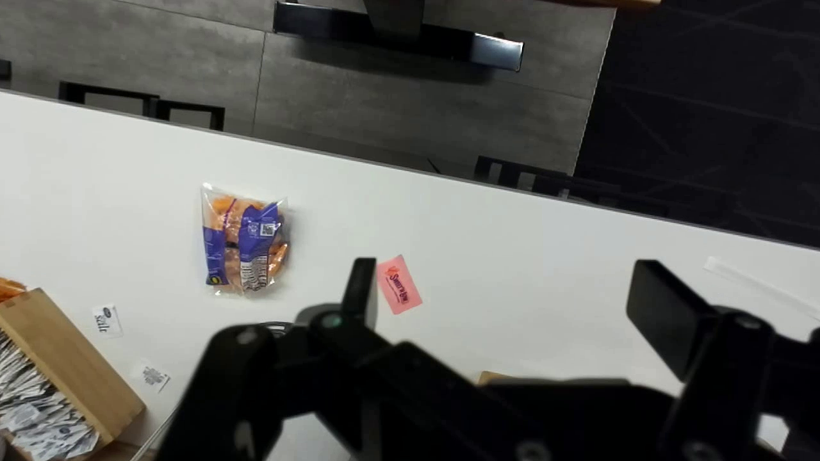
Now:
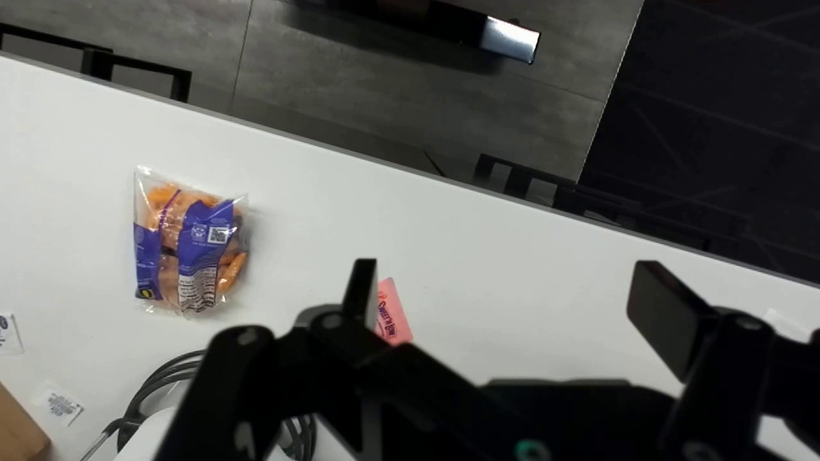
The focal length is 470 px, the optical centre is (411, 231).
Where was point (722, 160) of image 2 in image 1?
[706, 143]
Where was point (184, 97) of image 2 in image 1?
[221, 128]
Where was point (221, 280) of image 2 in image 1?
[271, 266]
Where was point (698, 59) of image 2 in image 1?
[673, 52]
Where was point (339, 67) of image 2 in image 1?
[346, 90]
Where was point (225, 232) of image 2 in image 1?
[273, 226]
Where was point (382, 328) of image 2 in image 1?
[397, 295]
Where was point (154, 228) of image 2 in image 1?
[219, 228]
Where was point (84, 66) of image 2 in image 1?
[148, 111]
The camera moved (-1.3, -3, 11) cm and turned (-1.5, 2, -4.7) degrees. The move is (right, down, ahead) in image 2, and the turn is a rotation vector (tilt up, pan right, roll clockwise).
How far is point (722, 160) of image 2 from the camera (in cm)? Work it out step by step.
Same point in image 1: (706, 143)
Lens distortion: small
Without the rotation = (706, 143) rotated by (1.5, -2, 4.7) degrees = (691, 156)
Shift in x = 691 - 722 = -31 px
Pixels from centre = 691 - 411 = 280 px
Depth = (focal length * move right - pixels from centre * move ahead) / shift = (470 * (-1.3) - 280 * 11) / (-31) = (-611 - 3080) / (-31) = -3691 / (-31) = 119.1 cm
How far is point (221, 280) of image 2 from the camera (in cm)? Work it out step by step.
Same point in image 1: (271, 266)
Lens distortion: small
Without the rotation = (271, 266) rotated by (1.5, -2, 4.7) degrees = (251, 242)
Shift in y = 242 - 280 = -38 px
Pixels from centre = 242 - 231 = 11 px
Depth = (focal length * move down - pixels from centre * move ahead) / shift = (470 * (-3) - 11 * 11) / (-38) = (-1410 - 121) / (-38) = -1531 / (-38) = 40.3 cm
